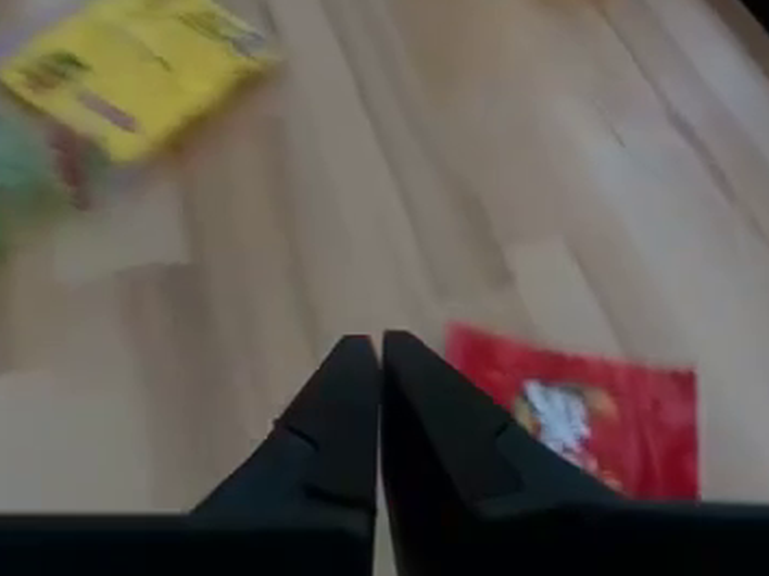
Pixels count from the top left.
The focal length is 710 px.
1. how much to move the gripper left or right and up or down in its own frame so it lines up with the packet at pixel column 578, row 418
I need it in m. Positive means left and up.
-0.069, -0.059
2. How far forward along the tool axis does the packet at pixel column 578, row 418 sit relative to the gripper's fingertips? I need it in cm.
7.2
